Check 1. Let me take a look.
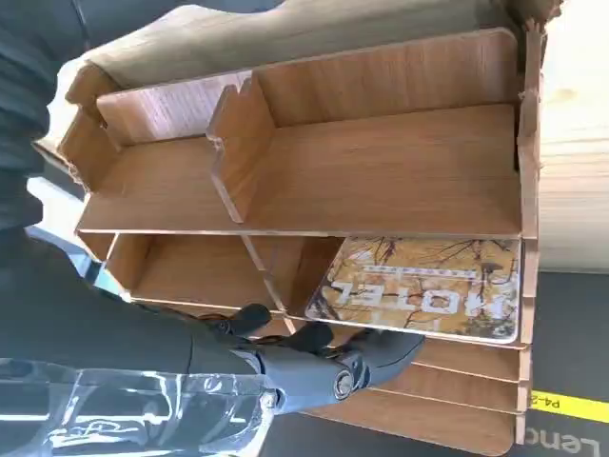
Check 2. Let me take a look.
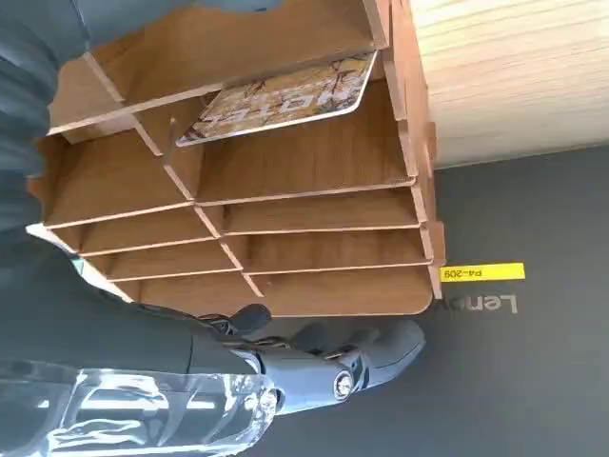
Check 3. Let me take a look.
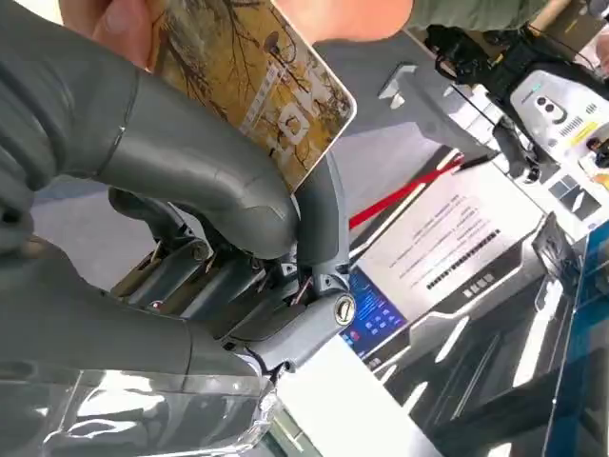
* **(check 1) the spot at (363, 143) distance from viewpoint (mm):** 149
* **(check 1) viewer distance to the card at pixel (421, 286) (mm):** 107
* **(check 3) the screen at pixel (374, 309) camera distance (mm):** 6504
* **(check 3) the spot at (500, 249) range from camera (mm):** 5842
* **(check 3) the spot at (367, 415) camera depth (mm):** 3239
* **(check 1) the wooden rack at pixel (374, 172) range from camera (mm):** 141
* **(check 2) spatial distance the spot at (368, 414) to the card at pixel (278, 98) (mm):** 188
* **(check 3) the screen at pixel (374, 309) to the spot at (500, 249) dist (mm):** 2095
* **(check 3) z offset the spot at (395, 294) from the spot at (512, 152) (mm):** 4703
